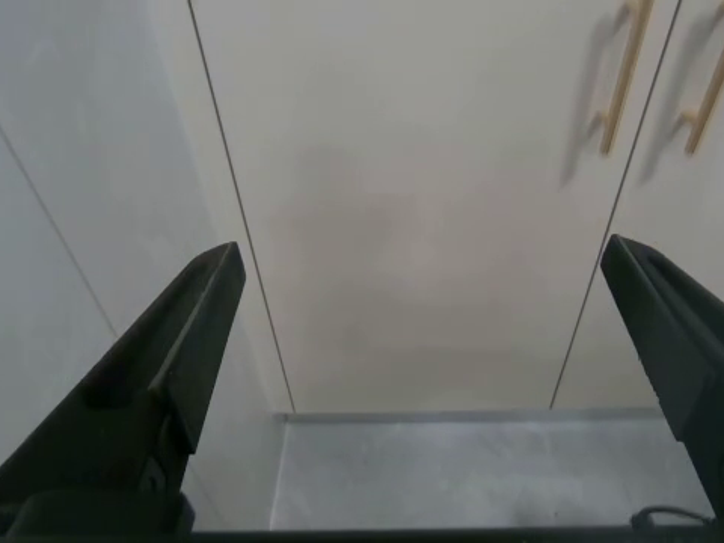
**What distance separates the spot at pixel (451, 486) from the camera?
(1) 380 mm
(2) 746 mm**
2

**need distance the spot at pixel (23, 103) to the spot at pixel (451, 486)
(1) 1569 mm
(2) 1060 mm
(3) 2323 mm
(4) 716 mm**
4

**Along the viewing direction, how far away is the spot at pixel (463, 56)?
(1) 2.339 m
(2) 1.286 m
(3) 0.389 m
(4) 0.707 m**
3

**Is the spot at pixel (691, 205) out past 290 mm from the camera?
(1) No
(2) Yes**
2

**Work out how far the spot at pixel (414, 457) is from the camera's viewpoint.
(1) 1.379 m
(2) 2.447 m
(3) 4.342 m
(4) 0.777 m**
4

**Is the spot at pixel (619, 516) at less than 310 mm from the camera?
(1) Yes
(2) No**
2

